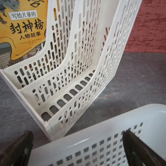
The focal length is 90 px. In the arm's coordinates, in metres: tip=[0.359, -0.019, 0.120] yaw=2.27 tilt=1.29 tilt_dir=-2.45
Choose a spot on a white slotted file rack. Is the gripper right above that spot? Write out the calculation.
White slotted file rack: at (75, 80)
Where the gripper would land: (77, 136)
Offset right in the picture ≈ -0.004 m
Offset up in the picture ≈ 0.181 m
Picture right, in the arm's axes = (cos(yaw), sin(yaw)) = (cos(2.27), sin(2.27)) = (-0.644, 0.765)
Picture up, in the arm's axes = (-sin(yaw), cos(yaw)) = (-0.765, -0.644)
Move = offset right * picture right + offset up * picture up = -0.004 * (-0.644, 0.765) + 0.181 * (-0.765, -0.644) = (-0.136, -0.120) m
Target = tip + move = (0.359, -0.019) + (-0.136, -0.120) = (0.223, -0.139) m
Length of the move = sqrt((-0.136)^2 + (-0.120)^2) = 0.181 m
Lined up (within 0.02 m)? 0.181 >= 0.02, so no
